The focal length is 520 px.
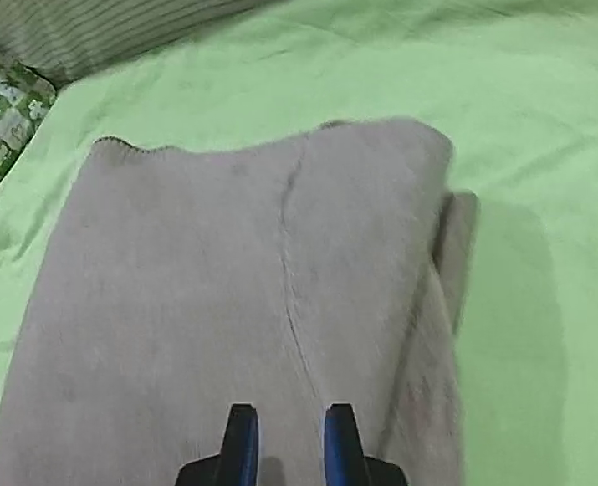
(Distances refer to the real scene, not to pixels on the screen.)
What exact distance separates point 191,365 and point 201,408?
1.9cm

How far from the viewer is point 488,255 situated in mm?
219

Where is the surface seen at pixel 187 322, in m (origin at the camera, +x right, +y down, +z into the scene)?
(-0.044, 0.031, 0.200)

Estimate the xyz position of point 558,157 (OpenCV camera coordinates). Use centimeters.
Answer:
(12.4, -4.3, 22.4)

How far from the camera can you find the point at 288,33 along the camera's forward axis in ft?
1.141

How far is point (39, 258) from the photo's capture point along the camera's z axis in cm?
39.8

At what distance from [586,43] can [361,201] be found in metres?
0.173

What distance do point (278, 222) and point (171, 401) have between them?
83 millimetres

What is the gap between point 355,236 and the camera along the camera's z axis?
7.51 inches

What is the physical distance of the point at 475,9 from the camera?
27.6 cm

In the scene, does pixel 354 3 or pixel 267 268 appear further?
pixel 354 3

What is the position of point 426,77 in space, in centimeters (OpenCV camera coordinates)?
(7.4, -9.7, 28.4)

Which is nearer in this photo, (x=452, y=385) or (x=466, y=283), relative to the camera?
(x=452, y=385)

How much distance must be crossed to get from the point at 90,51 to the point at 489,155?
403 mm

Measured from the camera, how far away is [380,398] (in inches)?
5.95

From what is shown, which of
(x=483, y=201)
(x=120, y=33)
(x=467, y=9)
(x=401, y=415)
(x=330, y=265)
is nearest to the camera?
(x=401, y=415)

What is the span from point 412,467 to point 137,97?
0.379m

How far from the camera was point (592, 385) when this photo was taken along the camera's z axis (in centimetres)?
17.0

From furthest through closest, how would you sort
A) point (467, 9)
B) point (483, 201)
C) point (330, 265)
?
point (467, 9)
point (483, 201)
point (330, 265)

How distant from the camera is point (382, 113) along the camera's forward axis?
28.6cm

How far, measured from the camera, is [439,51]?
288 millimetres

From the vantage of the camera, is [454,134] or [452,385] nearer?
[452,385]
